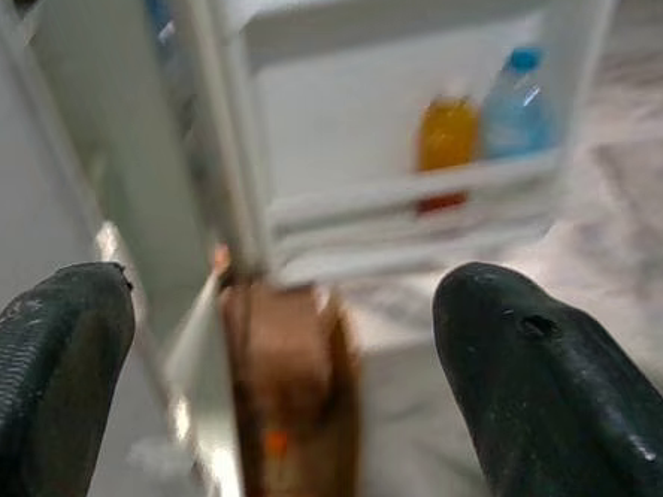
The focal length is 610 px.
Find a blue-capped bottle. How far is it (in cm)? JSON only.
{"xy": [515, 118], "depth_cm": 59.8}
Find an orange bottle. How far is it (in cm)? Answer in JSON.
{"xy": [450, 133], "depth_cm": 61.2}
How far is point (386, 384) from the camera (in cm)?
95.7
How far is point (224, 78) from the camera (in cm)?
56.2
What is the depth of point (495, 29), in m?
0.57
